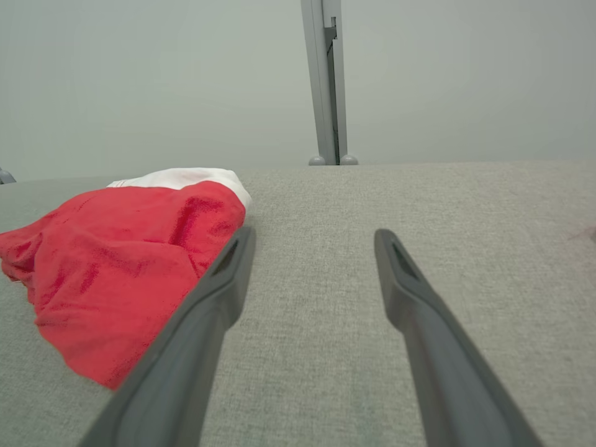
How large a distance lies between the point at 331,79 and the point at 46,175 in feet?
2.839

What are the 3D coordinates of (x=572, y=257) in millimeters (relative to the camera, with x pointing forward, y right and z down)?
(193, 190, 24)

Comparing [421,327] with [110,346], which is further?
[110,346]

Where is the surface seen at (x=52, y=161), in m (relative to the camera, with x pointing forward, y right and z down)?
(0.862, -0.683, -0.174)

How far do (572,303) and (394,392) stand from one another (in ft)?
0.405

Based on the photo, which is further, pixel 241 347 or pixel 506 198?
pixel 506 198

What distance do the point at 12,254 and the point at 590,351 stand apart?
1.138ft

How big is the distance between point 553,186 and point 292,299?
0.892 ft

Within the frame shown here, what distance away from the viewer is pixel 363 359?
159 millimetres

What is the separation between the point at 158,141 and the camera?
73.8 cm

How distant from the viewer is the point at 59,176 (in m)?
0.892

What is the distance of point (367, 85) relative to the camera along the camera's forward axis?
55.9 centimetres

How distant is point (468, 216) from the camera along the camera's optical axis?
24.5cm

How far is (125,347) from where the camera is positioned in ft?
0.512

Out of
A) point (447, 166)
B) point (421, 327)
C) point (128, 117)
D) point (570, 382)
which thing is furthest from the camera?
point (128, 117)

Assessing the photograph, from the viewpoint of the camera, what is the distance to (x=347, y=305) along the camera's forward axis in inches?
7.41

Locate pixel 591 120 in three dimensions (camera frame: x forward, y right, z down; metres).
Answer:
(0.492, 0.529, -0.185)

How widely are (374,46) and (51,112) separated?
779 mm

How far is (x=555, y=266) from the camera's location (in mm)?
190

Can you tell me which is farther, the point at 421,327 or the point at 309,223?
the point at 309,223

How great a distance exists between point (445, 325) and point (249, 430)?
11.9 cm

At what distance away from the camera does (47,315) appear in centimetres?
16.6

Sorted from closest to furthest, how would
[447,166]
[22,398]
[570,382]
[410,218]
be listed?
[570,382]
[22,398]
[410,218]
[447,166]
